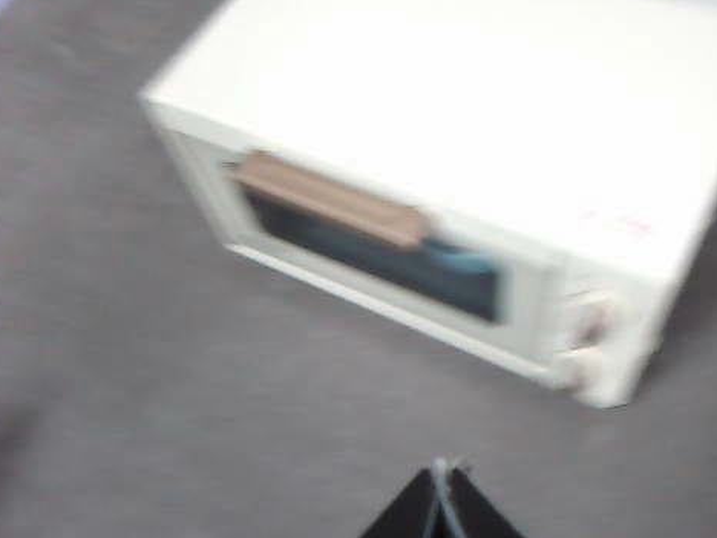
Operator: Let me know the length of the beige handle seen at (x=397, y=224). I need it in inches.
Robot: 5.1
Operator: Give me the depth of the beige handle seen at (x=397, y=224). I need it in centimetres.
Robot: 40.2
